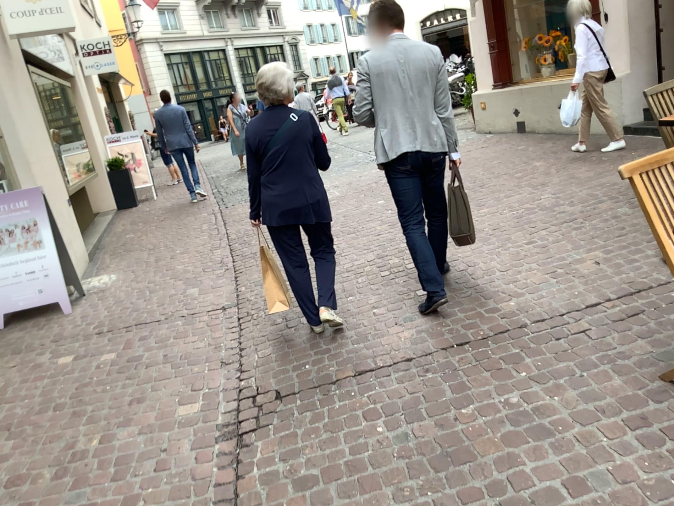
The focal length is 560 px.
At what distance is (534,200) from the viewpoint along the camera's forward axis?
195 inches

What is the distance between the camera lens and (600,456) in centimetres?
199

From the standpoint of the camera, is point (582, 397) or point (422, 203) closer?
point (582, 397)

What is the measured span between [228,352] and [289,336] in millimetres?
400

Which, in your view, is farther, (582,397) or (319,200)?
(319,200)

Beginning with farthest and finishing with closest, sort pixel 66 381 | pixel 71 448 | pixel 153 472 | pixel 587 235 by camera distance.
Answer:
pixel 587 235
pixel 66 381
pixel 71 448
pixel 153 472

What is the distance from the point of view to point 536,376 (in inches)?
98.9

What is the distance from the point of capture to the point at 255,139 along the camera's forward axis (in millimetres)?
3175

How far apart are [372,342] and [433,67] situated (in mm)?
1602

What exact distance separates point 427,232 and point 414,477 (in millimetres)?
1612

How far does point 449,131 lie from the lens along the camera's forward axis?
3.34 m

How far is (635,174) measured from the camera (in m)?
2.14

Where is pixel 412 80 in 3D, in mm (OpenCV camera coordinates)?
(421, -966, 3171)

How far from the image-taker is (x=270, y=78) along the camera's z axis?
9.83ft

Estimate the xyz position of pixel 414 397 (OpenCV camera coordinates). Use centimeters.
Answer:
(36, 67, 259)

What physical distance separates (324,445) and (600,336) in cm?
141

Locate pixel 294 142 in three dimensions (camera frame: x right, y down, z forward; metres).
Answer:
(-0.23, -0.60, 3.08)

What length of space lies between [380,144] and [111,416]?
83.5 inches

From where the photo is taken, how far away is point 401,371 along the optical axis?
112 inches

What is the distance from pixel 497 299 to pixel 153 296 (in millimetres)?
2969

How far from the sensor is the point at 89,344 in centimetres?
405

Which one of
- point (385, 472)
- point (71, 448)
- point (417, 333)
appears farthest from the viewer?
point (417, 333)

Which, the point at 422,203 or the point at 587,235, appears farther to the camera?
the point at 587,235
